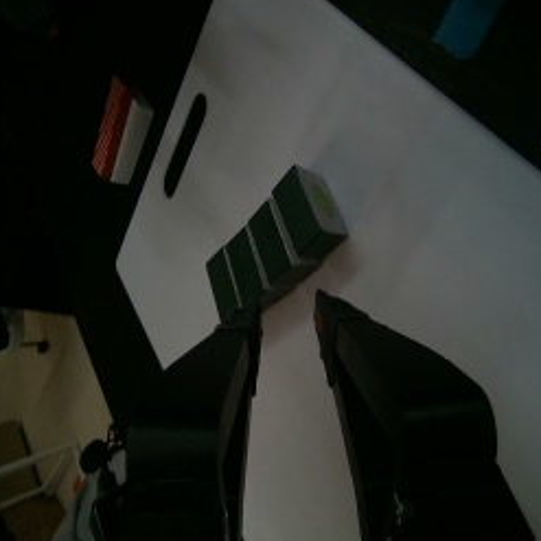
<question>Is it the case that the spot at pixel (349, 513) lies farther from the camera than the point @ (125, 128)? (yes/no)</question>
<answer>no</answer>
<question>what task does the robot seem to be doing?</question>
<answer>It looks like it's about to grasp one of the blocks lined up on the board.</answer>
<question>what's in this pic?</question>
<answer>A dark two-fingered gripper is reaching toward a row of green-topped blocks on a white board.</answer>
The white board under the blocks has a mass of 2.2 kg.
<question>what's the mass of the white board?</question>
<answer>The white board has a mass of 2.2 kg.</answer>
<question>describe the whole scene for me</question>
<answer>It's a dim view past two black gripper fingers, with a row of four green-topped blocks on a white board with a slot-shaped handle hole. A red and white block sits off the board on the dark surface, and a strip of blue shows at the top right. Part of a lighter floor is visible at the lower left.</answer>
